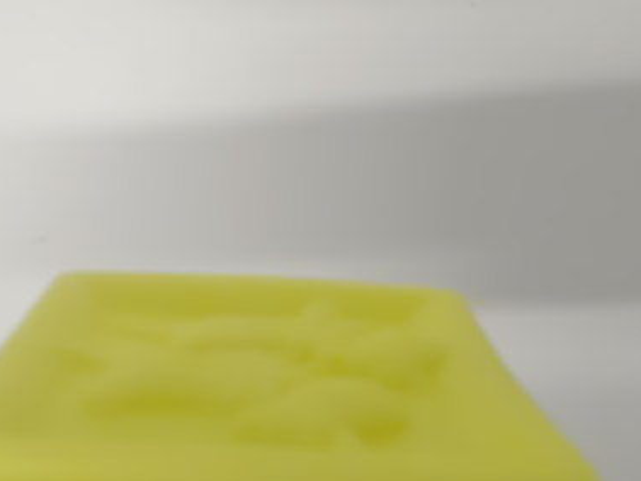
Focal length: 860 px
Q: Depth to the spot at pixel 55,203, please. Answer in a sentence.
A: Seen from the camera, the spot at pixel 55,203 lies at a depth of 24.2 cm.
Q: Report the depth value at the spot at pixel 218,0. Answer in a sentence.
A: The spot at pixel 218,0 sits 23.2 cm from the camera.
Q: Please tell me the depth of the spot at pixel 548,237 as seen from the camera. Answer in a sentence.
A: The spot at pixel 548,237 has a depth from the camera of 25.3 cm.
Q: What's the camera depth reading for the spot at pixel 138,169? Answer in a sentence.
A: The picture puts the spot at pixel 138,169 at a depth of 24.2 cm.
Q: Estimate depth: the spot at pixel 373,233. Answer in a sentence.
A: The distance from the camera to the spot at pixel 373,233 comes out to 25.0 cm.
